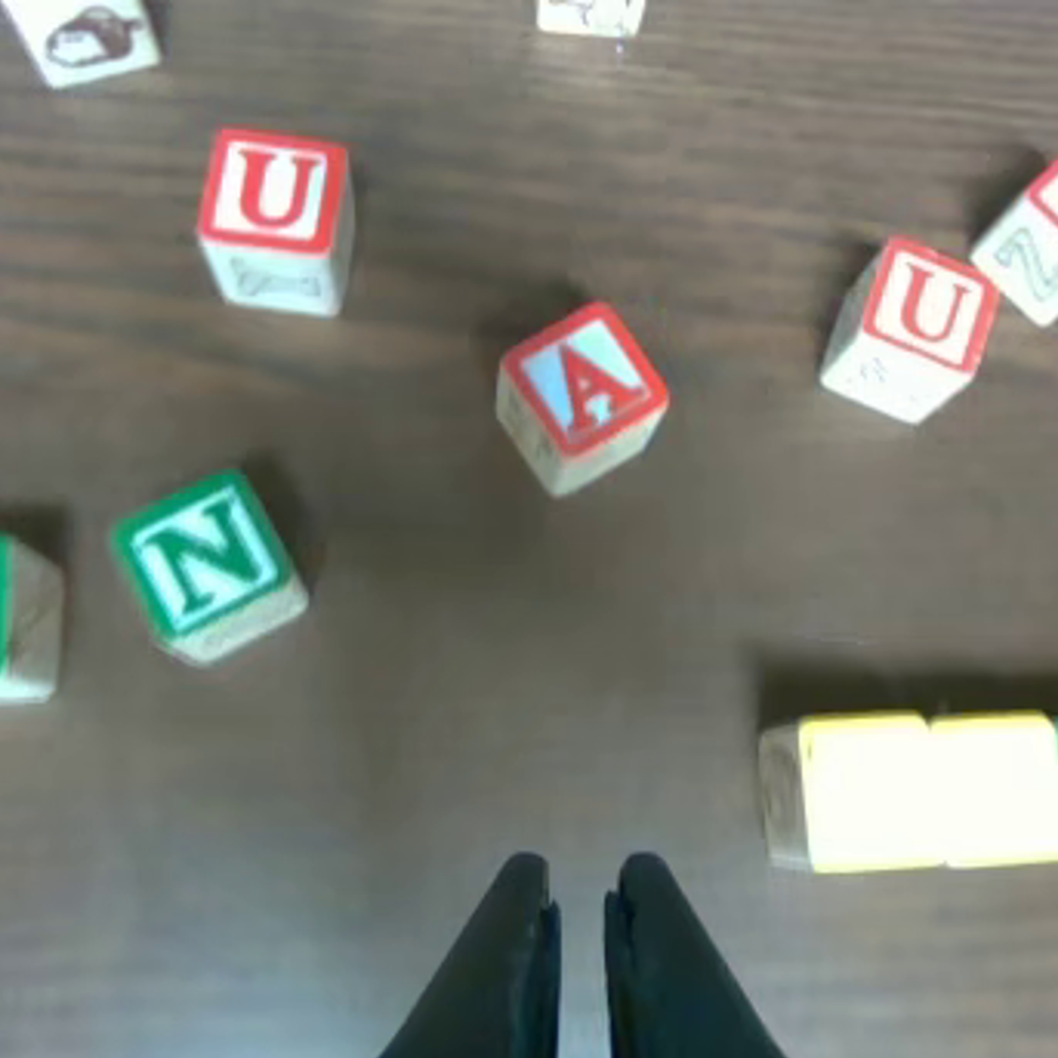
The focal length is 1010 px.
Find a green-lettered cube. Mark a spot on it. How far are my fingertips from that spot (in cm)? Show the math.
Where the fingertips would meet: pixel (563, 910), depth: about 9.5 cm
Green-lettered cube: pixel (202, 553), depth: about 20.7 cm
Forward = object depth - fingertip depth = 20.7 - 9.5 = 11.2 cm
Right of the fingertips: about -7.6 cm
Down from the fingertips: about -3.4 cm
Straight-line distance = sqrt(forward^2 + right^2 + down^2) = sqrt(11.2^2 + (-7.6)^2 + (-3.4)^2) = 14.0 cm
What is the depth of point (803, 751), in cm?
21.4
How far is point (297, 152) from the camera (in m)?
0.231
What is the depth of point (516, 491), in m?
0.251
